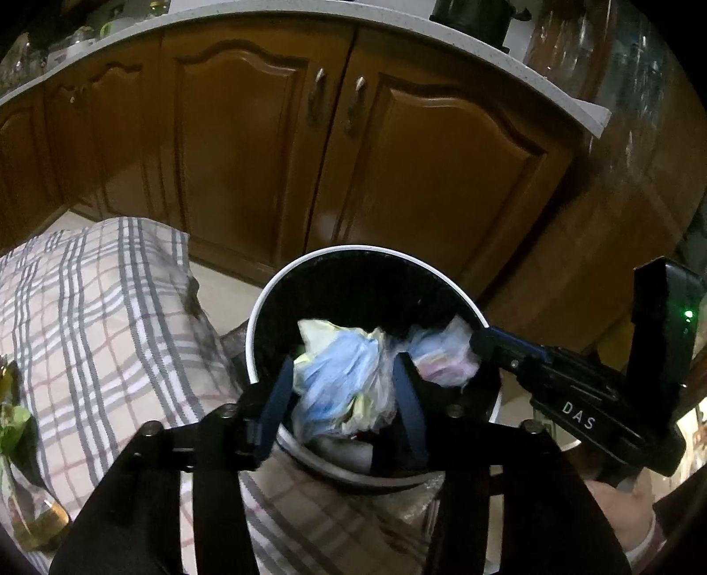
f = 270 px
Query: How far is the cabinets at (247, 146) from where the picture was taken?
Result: 49.5 centimetres
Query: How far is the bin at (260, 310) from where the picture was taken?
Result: 18.4 centimetres
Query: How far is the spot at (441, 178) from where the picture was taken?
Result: 45.7 centimetres
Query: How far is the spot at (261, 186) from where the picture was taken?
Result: 56.3 centimetres
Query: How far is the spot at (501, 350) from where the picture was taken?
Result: 14.5 centimetres
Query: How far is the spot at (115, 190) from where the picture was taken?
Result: 65.9 centimetres
